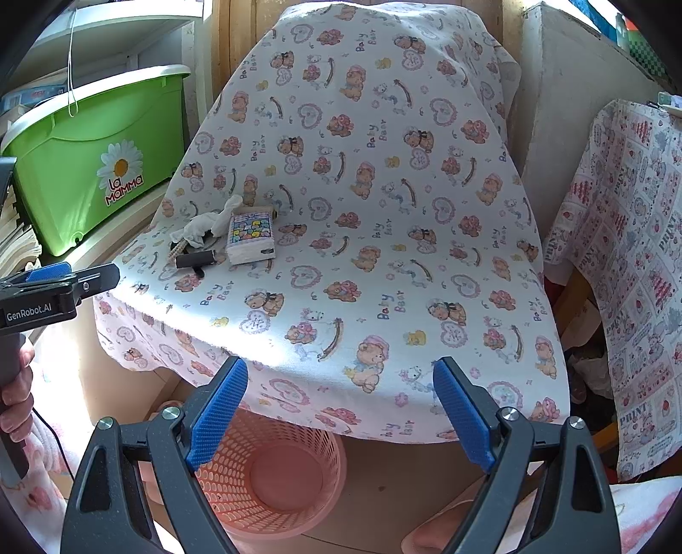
Camera-to-spot at (329, 382) range in m? About 0.178 m from the camera.
The spot at (277, 204) — depth in m? About 0.358 m from the camera.
hey which is further back, the spot at (172, 204) or the spot at (404, 373) The spot at (172, 204) is the farther one.
Estimate the camera's range to the spot at (440, 90). Answer in m. 0.228 m, roughly.
Who's farther from the camera here, the spot at (309, 163) or the spot at (128, 398)? the spot at (128, 398)
